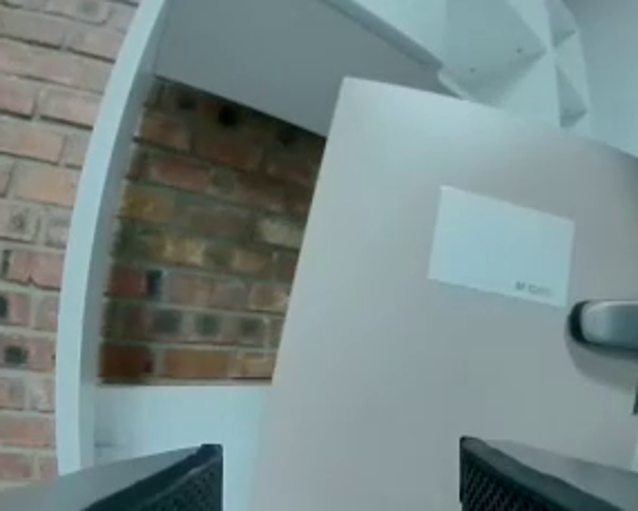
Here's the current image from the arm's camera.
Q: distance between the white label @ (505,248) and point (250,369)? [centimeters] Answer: approx 48.7 cm
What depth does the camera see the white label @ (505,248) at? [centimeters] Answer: Depth: 16.7 cm.
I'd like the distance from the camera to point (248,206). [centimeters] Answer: Around 56.5 cm.
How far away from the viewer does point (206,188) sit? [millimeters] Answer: About 527 mm.
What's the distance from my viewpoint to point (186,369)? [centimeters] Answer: Roughly 49.9 cm from the viewpoint.
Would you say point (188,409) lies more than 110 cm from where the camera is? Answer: no
